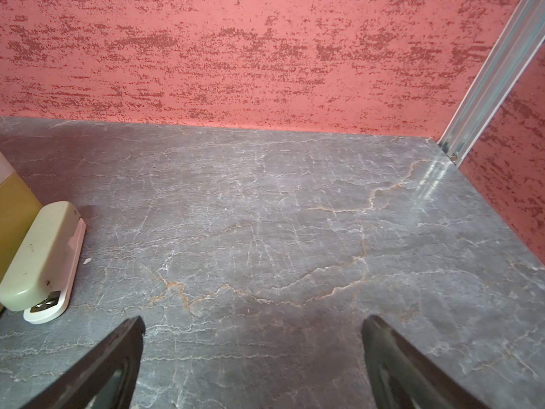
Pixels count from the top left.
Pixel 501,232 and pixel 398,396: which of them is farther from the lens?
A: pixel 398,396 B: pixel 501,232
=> B
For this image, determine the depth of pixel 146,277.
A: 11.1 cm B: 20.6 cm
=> B
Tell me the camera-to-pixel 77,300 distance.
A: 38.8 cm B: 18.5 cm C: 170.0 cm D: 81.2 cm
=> B
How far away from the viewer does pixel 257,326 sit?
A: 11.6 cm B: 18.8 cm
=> B
